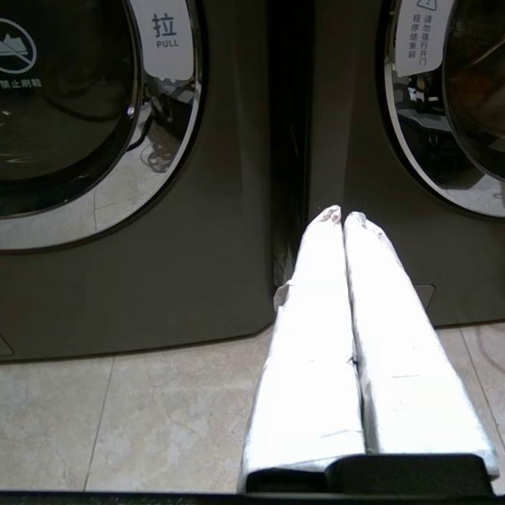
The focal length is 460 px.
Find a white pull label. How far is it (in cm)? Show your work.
Pixel: (429, 30)
Endpoints: (395, 33), (444, 40)
Apparent size = sqrt((444 - 395)^2 + (40 - 33)^2) = 49 px
Physical size ≈ 5.6 cm
Distance = focal length * physical size / apparent size = 460 * 5.6 / 49 = 52.6 cm
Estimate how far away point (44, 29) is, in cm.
46.6
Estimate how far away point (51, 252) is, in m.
0.657
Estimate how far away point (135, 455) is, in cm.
74.6
